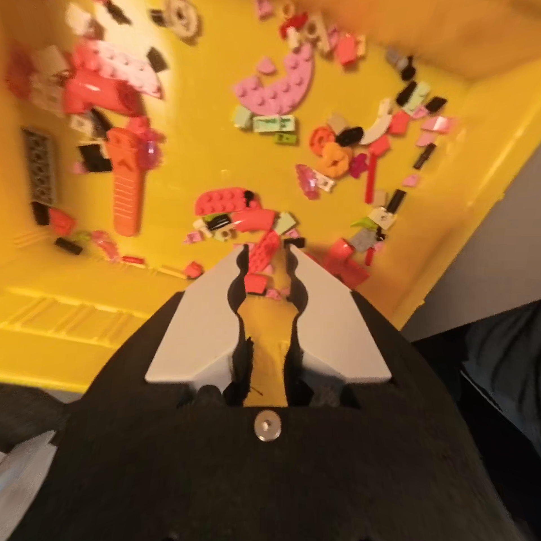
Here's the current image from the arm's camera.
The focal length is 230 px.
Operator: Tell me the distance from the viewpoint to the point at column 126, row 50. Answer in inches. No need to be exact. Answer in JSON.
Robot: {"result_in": 5}
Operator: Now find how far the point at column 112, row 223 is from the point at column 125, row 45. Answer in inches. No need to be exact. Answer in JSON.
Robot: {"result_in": 4}
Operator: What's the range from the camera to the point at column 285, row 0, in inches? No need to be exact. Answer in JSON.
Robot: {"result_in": 5}
